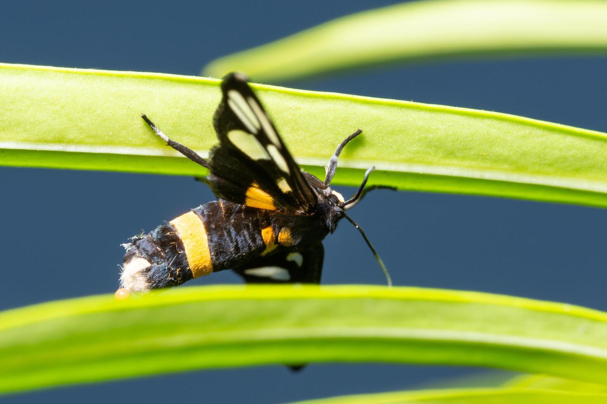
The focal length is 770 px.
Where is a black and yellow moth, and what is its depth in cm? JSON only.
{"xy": [246, 207], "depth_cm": 5.1}
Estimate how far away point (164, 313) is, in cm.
3.3
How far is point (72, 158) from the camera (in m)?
0.044
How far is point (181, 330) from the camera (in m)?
0.034
